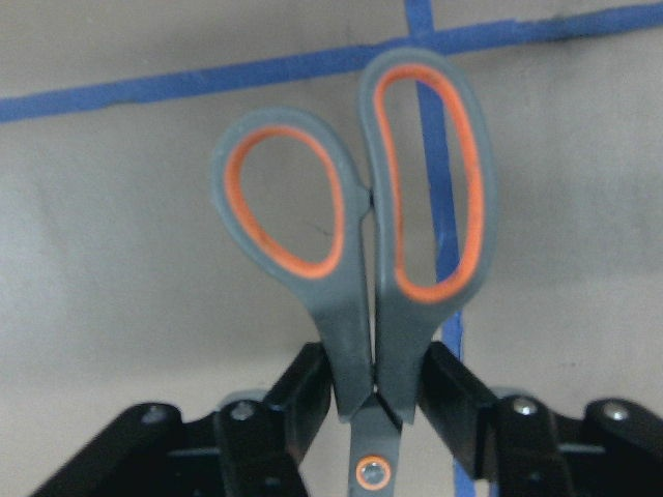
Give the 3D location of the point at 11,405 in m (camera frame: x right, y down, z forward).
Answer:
(-0.153, 0.075, 0.226)

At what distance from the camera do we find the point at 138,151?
203 millimetres

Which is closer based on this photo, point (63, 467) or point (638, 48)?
point (63, 467)

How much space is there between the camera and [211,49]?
19.2 centimetres

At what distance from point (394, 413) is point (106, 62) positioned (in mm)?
174

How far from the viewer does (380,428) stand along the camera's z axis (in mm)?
134

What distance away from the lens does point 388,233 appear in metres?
0.13

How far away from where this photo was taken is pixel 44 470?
23.3 cm

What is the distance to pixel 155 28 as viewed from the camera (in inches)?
7.50

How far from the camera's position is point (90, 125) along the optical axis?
0.658 ft

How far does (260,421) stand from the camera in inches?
3.68

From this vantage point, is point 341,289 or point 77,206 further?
point 77,206

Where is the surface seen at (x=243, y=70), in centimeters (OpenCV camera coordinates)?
(-3.7, -7.1, 19.3)

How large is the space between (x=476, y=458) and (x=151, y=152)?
0.17 metres

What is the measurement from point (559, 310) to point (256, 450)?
17.0 cm

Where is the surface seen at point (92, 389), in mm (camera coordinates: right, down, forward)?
(-114, 67, 224)

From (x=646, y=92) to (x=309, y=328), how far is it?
0.566ft

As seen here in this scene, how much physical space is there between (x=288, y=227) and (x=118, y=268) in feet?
0.26

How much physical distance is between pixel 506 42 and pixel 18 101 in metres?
0.20

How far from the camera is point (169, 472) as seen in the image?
9.3 centimetres

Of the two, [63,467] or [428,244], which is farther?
[428,244]

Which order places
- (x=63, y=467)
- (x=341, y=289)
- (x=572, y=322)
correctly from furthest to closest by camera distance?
(x=572, y=322), (x=341, y=289), (x=63, y=467)

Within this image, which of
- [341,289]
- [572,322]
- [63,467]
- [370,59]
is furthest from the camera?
[572,322]
